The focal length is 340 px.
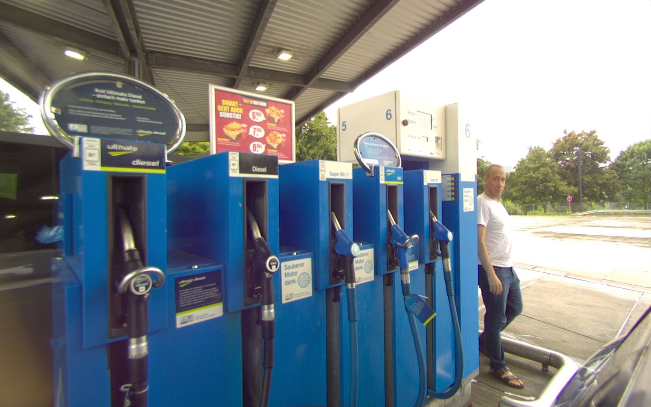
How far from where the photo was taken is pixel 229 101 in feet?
4.94

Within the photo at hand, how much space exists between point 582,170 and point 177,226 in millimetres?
61207

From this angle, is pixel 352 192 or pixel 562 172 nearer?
pixel 352 192

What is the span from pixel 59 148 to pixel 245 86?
130cm

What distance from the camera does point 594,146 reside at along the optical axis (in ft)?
156

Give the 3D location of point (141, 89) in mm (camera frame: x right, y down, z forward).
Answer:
(-546, -323, 1023)

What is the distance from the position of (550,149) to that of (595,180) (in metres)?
7.09

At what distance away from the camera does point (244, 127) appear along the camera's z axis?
1.37 m

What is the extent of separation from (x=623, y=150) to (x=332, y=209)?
223 ft

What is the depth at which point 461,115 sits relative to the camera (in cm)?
228

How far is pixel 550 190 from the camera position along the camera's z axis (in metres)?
48.4

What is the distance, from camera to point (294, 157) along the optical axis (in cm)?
168

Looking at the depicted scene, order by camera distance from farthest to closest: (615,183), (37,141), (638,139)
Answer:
(638,139)
(615,183)
(37,141)

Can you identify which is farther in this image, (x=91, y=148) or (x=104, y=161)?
(x=91, y=148)

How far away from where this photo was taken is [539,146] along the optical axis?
50.1 metres

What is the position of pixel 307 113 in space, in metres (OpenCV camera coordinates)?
(-0.06, -0.38, 1.55)

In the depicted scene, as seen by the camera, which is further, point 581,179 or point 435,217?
point 581,179

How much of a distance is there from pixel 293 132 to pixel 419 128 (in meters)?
0.67

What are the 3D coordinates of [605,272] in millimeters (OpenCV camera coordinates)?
(5934, 1466, 7019)

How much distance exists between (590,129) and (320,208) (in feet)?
212

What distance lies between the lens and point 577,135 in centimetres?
4932

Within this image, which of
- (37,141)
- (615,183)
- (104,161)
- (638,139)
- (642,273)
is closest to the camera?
(104,161)

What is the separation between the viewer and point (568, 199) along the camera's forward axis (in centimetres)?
4981
